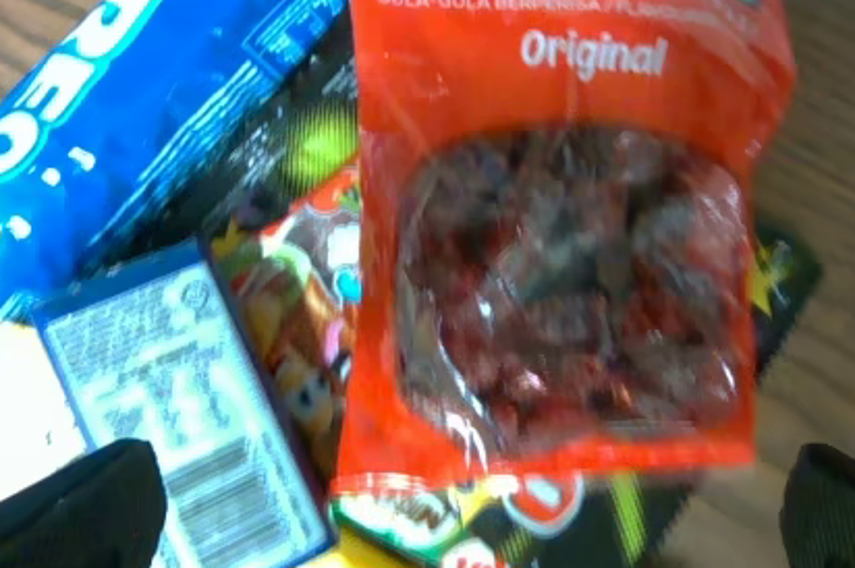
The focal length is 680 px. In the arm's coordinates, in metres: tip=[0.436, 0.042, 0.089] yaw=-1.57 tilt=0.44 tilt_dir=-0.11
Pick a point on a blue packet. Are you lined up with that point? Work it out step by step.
Blue packet: pixel (123, 110)
Spot straight below the gripper: (450, 389)
Gap right in the picture: about -0.073 m
Gap up in the picture: about 0.060 m
Picture right, in the arm's axes = (cos(yaw), sin(yaw)) = (cos(-1.57), sin(-1.57)) = (0.001, -1.000)
Picture up, in the arm's axes = (-sin(yaw), cos(yaw)) = (1.000, 0.001)
Move = gap right * picture right + gap up * picture up = -0.073 * (0.001, -1.000) + 0.060 * (1.000, 0.001) = (0.060, 0.073) m
Goal = tip + move = (0.436, 0.042) + (0.060, 0.073) = (0.496, 0.115) m
Distance to move = sqrt(0.060^2 + 0.073^2) = 0.094 m
Lined up (within 0.02 m)? 0.094 >= 0.02, so no
